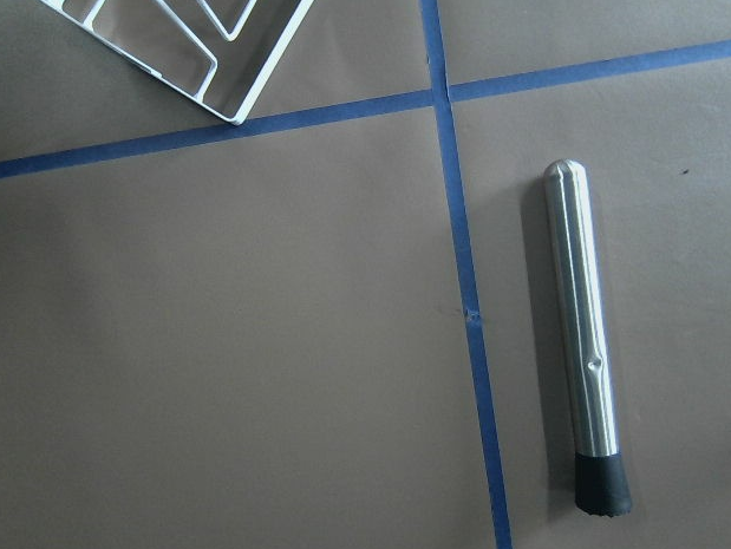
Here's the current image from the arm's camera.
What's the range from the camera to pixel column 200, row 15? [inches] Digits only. 12.8
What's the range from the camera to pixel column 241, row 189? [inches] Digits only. 13.2
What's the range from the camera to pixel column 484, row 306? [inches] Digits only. 13.2
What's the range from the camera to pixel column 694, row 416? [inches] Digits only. 13.2
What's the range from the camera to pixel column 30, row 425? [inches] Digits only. 13.9
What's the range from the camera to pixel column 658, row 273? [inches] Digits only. 13.0
